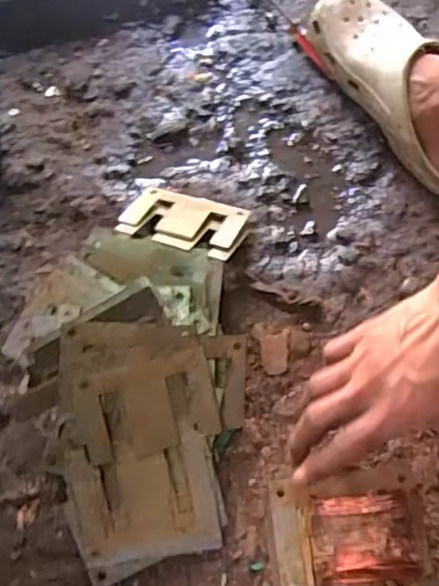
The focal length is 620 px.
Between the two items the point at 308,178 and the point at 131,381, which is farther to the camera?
the point at 308,178

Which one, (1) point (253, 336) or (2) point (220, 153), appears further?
(2) point (220, 153)

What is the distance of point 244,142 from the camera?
26.59 inches

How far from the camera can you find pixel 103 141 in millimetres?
679

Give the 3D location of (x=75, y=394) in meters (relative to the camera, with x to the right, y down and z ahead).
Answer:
(-0.121, 0.085, 0.533)

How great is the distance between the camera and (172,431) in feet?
1.771

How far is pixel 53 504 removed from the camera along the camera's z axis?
0.553 m

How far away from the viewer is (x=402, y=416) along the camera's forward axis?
0.426 metres

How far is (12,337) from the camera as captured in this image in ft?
1.825

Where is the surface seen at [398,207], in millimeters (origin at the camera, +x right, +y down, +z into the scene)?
(186, -89, 637)

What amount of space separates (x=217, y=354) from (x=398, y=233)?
0.232 meters

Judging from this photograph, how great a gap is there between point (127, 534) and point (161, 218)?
0.289 metres

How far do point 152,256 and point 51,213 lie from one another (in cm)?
14.0

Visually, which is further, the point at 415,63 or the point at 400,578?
the point at 415,63

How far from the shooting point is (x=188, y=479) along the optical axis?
1.769 ft

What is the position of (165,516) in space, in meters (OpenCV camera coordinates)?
(-0.045, 0.186, 0.535)

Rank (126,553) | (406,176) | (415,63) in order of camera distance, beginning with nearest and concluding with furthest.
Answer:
(126,553) → (415,63) → (406,176)

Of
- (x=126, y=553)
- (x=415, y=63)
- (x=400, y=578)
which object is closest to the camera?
(x=400, y=578)

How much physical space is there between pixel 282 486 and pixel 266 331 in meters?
0.155

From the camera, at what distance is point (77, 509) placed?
0.537 meters

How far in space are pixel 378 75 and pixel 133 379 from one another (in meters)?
0.381

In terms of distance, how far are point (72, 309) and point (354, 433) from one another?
268 millimetres

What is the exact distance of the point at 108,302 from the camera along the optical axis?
53.8cm
